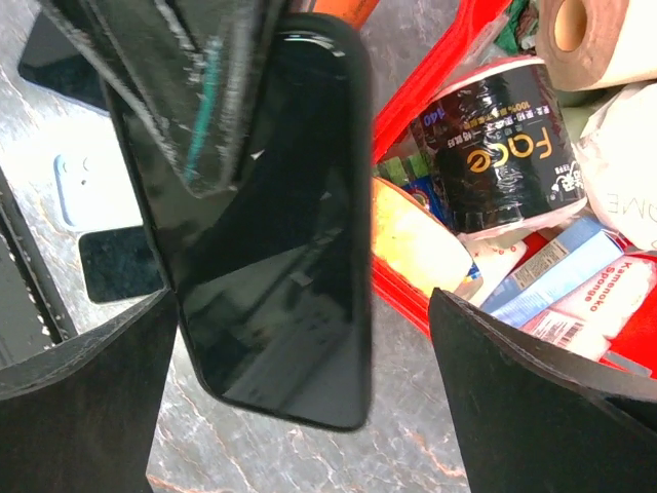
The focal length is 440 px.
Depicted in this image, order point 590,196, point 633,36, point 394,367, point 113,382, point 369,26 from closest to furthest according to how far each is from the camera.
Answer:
point 113,382 → point 633,36 → point 590,196 → point 369,26 → point 394,367

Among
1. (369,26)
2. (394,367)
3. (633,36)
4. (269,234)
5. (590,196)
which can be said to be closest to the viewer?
(269,234)

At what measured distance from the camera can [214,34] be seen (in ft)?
0.32

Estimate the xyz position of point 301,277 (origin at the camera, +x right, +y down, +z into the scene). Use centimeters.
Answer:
(-0.9, 1.0, 13.6)

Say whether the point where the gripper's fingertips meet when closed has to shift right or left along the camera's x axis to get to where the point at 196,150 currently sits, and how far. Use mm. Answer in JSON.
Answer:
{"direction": "left", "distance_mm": 27}

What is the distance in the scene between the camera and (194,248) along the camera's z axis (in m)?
0.14

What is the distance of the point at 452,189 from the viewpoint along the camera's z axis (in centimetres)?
32.0

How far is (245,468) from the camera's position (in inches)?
17.82

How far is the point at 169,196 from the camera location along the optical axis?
0.432 ft

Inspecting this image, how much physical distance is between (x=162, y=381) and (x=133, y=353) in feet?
0.08

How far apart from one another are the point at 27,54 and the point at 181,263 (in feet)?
1.19

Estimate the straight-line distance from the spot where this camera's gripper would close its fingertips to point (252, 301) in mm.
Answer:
17

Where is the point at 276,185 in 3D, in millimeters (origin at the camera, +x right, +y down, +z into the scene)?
(-14, -17, 121)

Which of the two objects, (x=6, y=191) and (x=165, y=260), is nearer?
(x=165, y=260)

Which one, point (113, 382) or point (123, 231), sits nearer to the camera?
point (113, 382)

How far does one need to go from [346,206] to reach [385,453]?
439mm

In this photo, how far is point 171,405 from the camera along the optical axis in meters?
0.43

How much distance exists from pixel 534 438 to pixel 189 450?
17.07 inches

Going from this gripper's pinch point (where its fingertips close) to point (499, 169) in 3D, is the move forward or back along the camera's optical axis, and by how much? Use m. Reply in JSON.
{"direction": "forward", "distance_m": 0.148}

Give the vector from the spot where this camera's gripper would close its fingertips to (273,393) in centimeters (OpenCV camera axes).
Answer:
(-1.3, 3.9, 2.2)

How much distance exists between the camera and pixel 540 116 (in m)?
0.30

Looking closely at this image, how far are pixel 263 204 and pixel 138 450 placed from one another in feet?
0.24

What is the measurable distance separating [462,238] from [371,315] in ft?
0.69

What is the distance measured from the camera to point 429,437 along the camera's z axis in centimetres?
49.3

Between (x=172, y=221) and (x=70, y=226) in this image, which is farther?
(x=70, y=226)

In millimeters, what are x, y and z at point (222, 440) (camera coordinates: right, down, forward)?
(-109, 198, 445)

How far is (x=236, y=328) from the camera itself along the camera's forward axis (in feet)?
0.51
